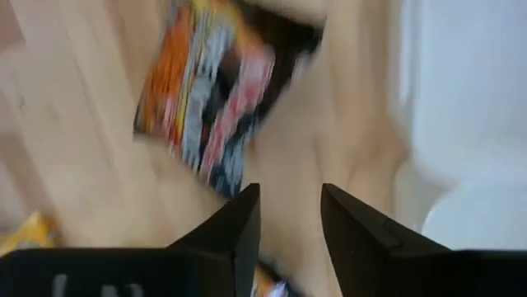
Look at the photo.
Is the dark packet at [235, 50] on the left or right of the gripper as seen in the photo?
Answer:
Left.
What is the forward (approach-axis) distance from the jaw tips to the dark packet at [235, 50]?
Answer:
Roughly 8.3 cm.
